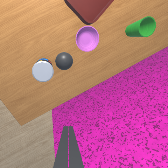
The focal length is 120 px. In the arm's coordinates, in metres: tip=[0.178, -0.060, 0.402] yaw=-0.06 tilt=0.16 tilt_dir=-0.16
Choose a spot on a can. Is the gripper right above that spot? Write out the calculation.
Can: pixel (42, 70)
Where the gripper would land: (54, 74)
Gap right in the image ≈ -0.038 m
Gap up in the image ≈ 0.039 m
Image right, in the arm's axes = (cos(yaw), sin(yaw)) = (cos(-0.06), sin(-0.06)) = (0.998, -0.060)
Image up, in the arm's axes = (-sin(yaw), cos(yaw)) = (0.060, 0.998)
Move = gap right × image right + gap up × image up = -0.038 × (0.998, -0.060) + 0.039 × (0.060, 0.998) = (-0.036, 0.041) m
New position = tip + move = (0.178, -0.060) + (-0.036, 0.041) = (0.142, -0.019) m
Distance to move = √((-0.036)² + 0.041²) = 0.055 m
Lined up (within 0.02 m)? 0.055 ≥ 0.02, so no
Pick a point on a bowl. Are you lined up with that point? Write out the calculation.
Bowl: pixel (87, 38)
Where the gripper would land: (54, 74)
Gap right in the image ≈ 0.136 m
Gap up in the image ≈ 0.138 m
Image right, in the arm's axes = (cos(yaw), sin(yaw)) = (cos(-0.06), sin(-0.06)) = (0.998, -0.060)
Image up, in the arm's axes = (-sin(yaw), cos(yaw)) = (0.060, 0.998)
Move = gap right × image right + gap up × image up = 0.136 × (0.998, -0.060) + 0.138 × (0.060, 0.998) = (0.144, 0.130) m
New position = tip + move = (0.178, -0.060) + (0.144, 0.130) = (0.322, 0.070) m
Distance to move = √(0.144² + 0.130²) = 0.194 m
Lined up (within 0.02 m)? 0.194 ≥ 0.02, so no
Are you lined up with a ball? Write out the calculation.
Ball: pixel (64, 61)
Where the gripper would land: (54, 74)
Gap right in the image ≈ 0.034 m
Gap up in the image ≈ 0.060 m
Image right, in the arm's axes = (cos(yaw), sin(yaw)) = (cos(-0.06), sin(-0.06)) = (0.998, -0.060)
Image up, in the arm's axes = (-sin(yaw), cos(yaw)) = (0.060, 0.998)
Move = gap right × image right + gap up × image up = 0.034 × (0.998, -0.060) + 0.060 × (0.060, 0.998) = (0.038, 0.058) m
New position = tip + move = (0.178, -0.060) + (0.038, 0.058) = (0.216, -0.002) m
Distance to move = √(0.038² + 0.058²) = 0.069 m
Lined up (within 0.02 m)? 0.069 ≥ 0.02, so no
